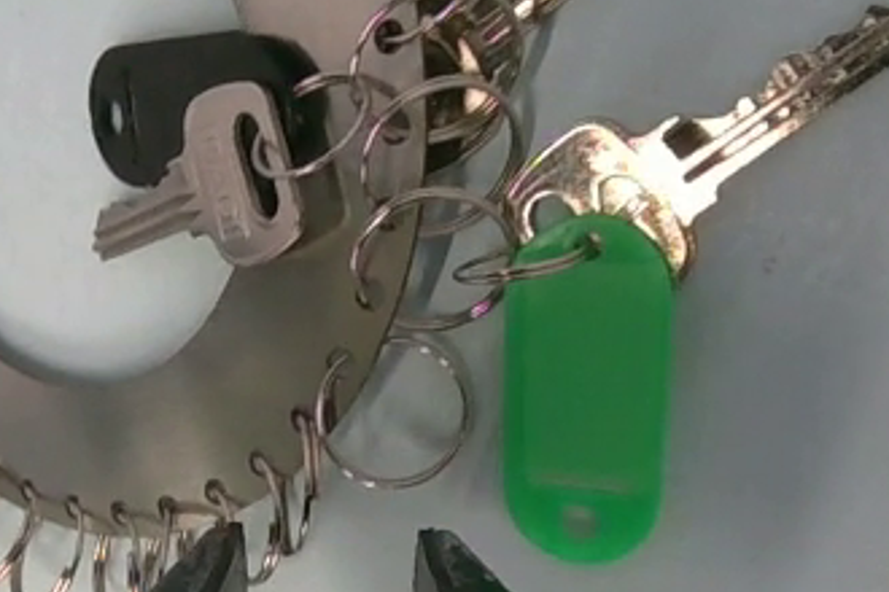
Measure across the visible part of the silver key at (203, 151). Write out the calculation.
True span ≈ 2.2 cm
Edge pixels: (199, 235), (207, 90)
Span in pixels = √((207 - 199)² + (235 - 90)²) = 145 px
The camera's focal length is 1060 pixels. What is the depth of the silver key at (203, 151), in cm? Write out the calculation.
Depth = focal length · true span / span in pixels = 1060 · 2.2 / 145 = 16.1 cm
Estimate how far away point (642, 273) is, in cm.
13.6
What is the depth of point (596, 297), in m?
0.139
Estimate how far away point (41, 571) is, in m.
0.207
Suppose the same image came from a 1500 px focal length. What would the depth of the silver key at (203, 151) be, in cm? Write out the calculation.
Depth = focal length · true span / span in pixels = 1500 · 2.2 / 145 = 22.8 cm
